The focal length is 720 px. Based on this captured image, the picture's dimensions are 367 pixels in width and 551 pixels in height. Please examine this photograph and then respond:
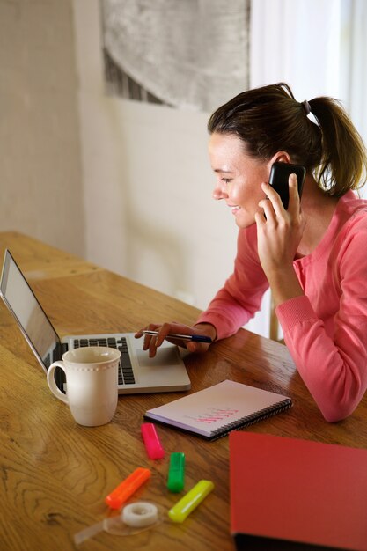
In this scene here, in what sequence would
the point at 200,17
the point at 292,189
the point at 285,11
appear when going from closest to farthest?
1. the point at 292,189
2. the point at 285,11
3. the point at 200,17

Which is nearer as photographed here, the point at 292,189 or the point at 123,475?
the point at 123,475

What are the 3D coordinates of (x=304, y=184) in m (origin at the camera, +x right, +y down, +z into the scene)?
(0.23, -0.17, 1.37)

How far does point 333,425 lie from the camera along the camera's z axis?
1.08m

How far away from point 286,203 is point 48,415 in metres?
0.54

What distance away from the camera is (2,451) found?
1.01m

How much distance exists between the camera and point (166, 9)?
2.89 meters

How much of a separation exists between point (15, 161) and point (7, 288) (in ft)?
8.18

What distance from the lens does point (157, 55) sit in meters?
3.00

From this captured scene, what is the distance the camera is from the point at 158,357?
1.34 meters

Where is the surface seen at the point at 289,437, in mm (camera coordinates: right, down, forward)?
(152, 231, 1030)

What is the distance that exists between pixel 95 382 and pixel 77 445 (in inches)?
3.6

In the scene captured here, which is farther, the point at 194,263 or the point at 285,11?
the point at 194,263

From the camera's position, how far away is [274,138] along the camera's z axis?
1326 mm

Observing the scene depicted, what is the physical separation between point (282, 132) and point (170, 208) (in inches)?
71.9

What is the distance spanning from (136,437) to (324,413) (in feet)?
0.93

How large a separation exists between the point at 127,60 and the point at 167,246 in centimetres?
84

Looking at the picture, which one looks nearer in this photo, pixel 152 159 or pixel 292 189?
pixel 292 189

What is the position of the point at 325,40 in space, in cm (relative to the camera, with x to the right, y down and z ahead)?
(44, -72, 221)

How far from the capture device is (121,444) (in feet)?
3.34

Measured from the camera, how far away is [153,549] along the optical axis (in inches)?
30.5

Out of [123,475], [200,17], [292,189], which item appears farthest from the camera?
[200,17]

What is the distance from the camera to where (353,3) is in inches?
84.2
